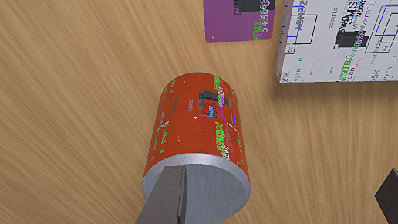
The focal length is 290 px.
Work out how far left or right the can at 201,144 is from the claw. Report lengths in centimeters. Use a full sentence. Taken left-right from the claw, the can at 201,144 is located 3.1 cm to the left.
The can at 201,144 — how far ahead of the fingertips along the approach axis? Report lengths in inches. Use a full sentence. The forward distance from the fingertips along the tool axis to the can at 201,144 is 2.5 in.
